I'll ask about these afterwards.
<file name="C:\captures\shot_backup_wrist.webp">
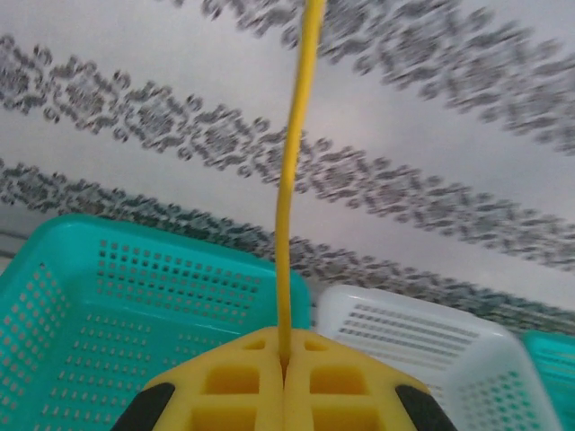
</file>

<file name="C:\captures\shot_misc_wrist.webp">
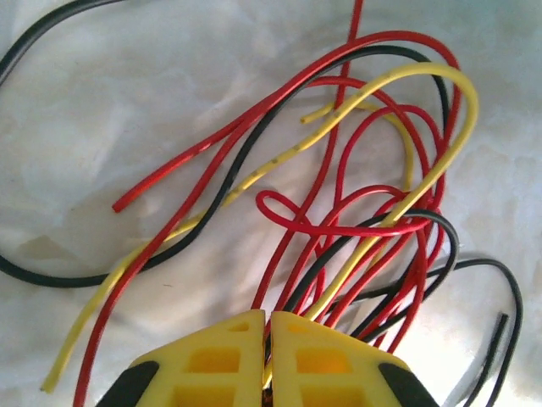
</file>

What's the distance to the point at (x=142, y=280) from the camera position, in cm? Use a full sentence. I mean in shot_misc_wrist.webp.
Relative to the camera, the point at (x=142, y=280) sits at a depth of 11.5 cm.

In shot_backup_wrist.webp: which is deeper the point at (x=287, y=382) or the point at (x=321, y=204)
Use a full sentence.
Comparing the point at (x=321, y=204) and the point at (x=287, y=382), the more distant object is the point at (x=321, y=204).

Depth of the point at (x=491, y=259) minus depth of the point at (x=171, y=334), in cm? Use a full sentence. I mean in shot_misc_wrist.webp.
The point at (x=491, y=259) is more remote from the camera than the point at (x=171, y=334) by 5.8 cm.

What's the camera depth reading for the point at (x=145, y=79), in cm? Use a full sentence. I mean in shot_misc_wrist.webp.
The distance between the camera and the point at (x=145, y=79) comes out to 11.1 cm.

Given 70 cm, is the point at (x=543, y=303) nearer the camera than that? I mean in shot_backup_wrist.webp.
yes

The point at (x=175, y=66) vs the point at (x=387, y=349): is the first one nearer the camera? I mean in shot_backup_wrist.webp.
yes

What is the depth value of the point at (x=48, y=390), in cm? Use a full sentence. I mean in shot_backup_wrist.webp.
Seen from the camera, the point at (x=48, y=390) lies at a depth of 31.8 cm.

